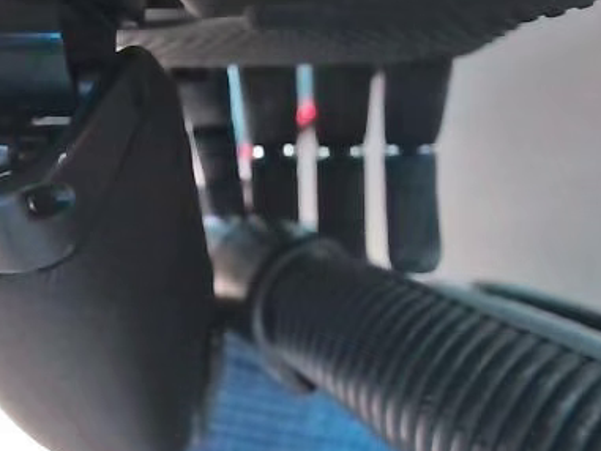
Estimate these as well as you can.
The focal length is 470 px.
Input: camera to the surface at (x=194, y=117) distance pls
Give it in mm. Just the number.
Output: 132
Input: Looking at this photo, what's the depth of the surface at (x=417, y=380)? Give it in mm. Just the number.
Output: 62
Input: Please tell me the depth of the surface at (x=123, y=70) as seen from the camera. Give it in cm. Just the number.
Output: 6.0
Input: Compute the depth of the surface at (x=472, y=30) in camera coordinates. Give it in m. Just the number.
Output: 0.069
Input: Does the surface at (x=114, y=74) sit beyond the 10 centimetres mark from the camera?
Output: no
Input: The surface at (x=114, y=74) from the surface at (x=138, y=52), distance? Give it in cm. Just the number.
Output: 0.5
